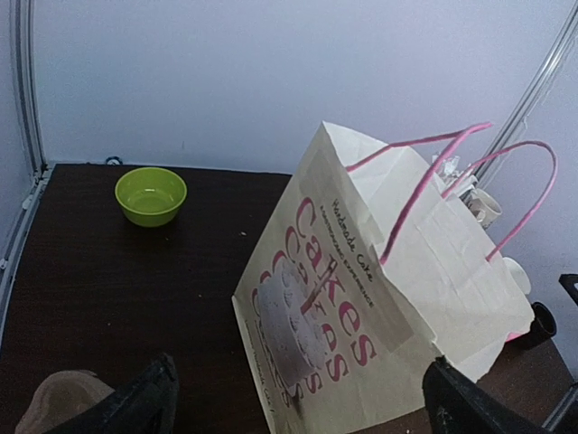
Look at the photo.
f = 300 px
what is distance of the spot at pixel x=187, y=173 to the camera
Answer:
That's 560 mm.
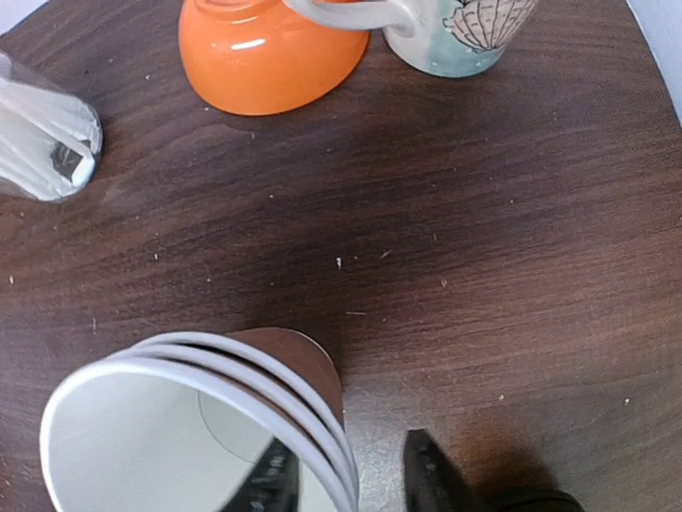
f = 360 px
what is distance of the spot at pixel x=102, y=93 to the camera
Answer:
That's 202 mm.
